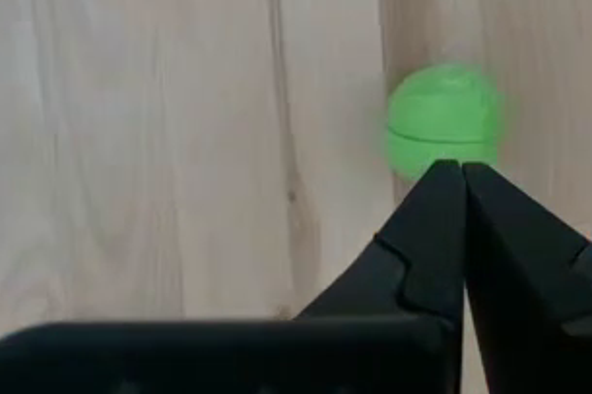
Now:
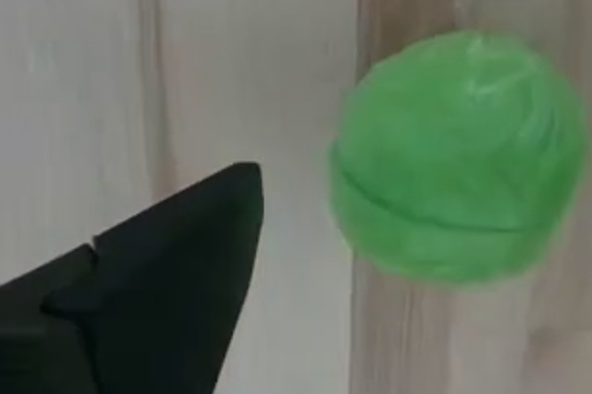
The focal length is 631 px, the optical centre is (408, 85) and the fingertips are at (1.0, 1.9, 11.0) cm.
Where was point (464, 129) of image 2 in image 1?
[446, 97]
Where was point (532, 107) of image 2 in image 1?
[475, 87]
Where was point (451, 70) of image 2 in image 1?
[436, 76]
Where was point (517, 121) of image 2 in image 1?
[469, 93]
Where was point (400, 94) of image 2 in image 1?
[415, 88]
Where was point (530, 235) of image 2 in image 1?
[482, 145]
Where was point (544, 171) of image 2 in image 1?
[483, 114]
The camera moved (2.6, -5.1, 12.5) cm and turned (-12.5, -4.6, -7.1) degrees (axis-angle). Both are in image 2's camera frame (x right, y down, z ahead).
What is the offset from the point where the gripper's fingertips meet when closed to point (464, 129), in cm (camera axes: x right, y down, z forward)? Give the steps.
Match in image 1: (446, 97)
Lens distortion: small
With the camera's turn undone = (446, 97) rotated by (12.5, 4.6, 7.1) degrees = (505, -35)
Parallax in y = -35 − 129 = -164 px
Pixels from centre = -35 − 85 = -120 px
Depth = (focal length × move down − pixels from centre × move ahead) / parallax = (631 × (-5.1) − (-120) × 12.5) / (-164) = (-3218.1 − (-1500)) / (-164) = -1718.1 / (-164) = 10.5 cm
Right of the camera = (x − centre x) × depth / focal length = (464 − 408) × 10.5 / 631 = 0.9 cm
Down from the camera = (y − centre y) × depth / focal length = (129 − 85) × 10.5 / 631 = 0.7 cm
From the fingertips = (right, down, depth) − fingertips = (0.9, 0.7, 10.5) − (1.0, 1.9, 11.0) = (-0.1, -1.2, -0.5) cm
Between the fingers? maybe
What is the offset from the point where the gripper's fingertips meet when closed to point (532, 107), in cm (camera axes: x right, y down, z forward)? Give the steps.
Match in image 1: (475, 87)
Lens distortion: small
With the camera's turn undone = (475, 87) rotated by (12.5, 4.6, 7.1) degrees = (537, -41)
Parallax in y = -41 − 107 = -148 px
Pixels from centre = -41 − 85 = -126 px
Depth = (focal length × move down − pixels from centre × move ahead) / parallax = (631 × (-5.1) − (-126) × 12.5) / (-148) = (-3218.1 − (-1575)) / (-148) = -1643.1 / (-148) = 11.1 cm
Right of the camera = (x − centre x) × depth / focal length = (532 − 408) × 11.1 / 631 = 2.2 cm
Down from the camera = (y − centre y) × depth / focal length = (107 − 85) × 11.1 / 631 = 0.4 cm
From the fingertips = (right, down, depth) − fingertips = (2.2, 0.4, 11.1) − (1.0, 1.9, 11.0) = (1.2, -1.5, 0.1) cm
Between the fingers? maybe
